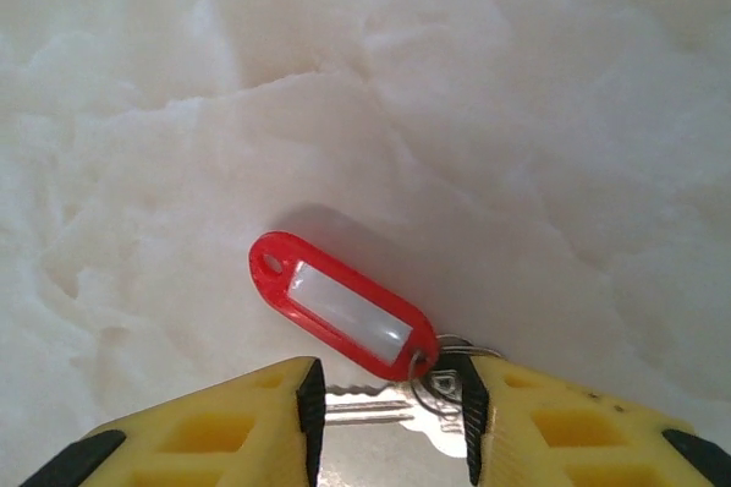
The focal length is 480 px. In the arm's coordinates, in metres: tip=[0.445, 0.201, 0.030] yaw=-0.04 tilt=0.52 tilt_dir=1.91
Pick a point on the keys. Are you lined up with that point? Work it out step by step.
Keys: pixel (418, 410)
Where the gripper would land: (407, 358)
Offset right in the picture ~ 0.002 m
Offset up in the picture ~ -0.013 m
Picture right, in the arm's axes = (cos(yaw), sin(yaw)) = (cos(-0.04), sin(-0.04)) = (0.999, -0.040)
Picture up, in the arm's axes = (-sin(yaw), cos(yaw)) = (0.040, 0.999)
Move = offset right * picture right + offset up * picture up = 0.002 * (0.999, -0.040) + (-0.013) * (0.040, 0.999) = (0.001, -0.013) m
Target = tip + move = (0.445, 0.201) + (0.001, -0.013) = (0.446, 0.188) m
Distance to move = sqrt(0.001**2 + (-0.013)**2) = 0.013 m
Lined up (within 0.02 m)? 0.013 < 0.02, so yes
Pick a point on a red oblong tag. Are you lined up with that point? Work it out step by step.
Red oblong tag: pixel (344, 307)
Where the gripper would land: (407, 358)
Offset right in the picture ~ -0.014 m
Offset up in the picture ~ 0.011 m
Picture right, in the arm's axes = (cos(yaw), sin(yaw)) = (cos(-0.04), sin(-0.04)) = (0.999, -0.040)
Picture up, in the arm's axes = (-sin(yaw), cos(yaw)) = (0.040, 0.999)
Move = offset right * picture right + offset up * picture up = -0.014 * (0.999, -0.040) + 0.011 * (0.040, 0.999) = (-0.014, 0.012) m
Target = tip + move = (0.445, 0.201) + (-0.014, 0.012) = (0.431, 0.213) m
Distance to move = sqrt((-0.014)**2 + 0.012**2) = 0.018 m
Lined up (within 0.02 m)? 0.018 < 0.02, so yes
